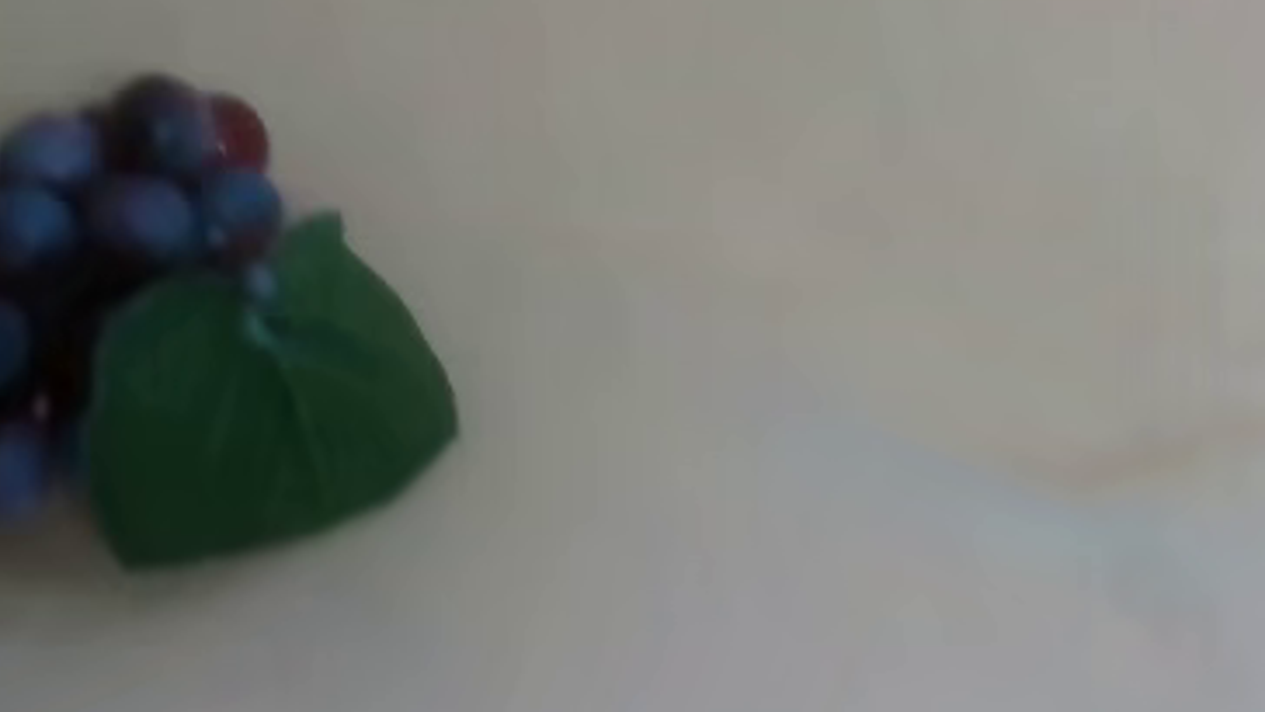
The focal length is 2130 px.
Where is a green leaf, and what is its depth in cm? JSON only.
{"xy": [262, 408], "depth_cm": 36.2}
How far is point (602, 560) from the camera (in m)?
0.395
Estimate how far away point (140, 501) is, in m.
0.354
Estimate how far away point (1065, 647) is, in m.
0.401
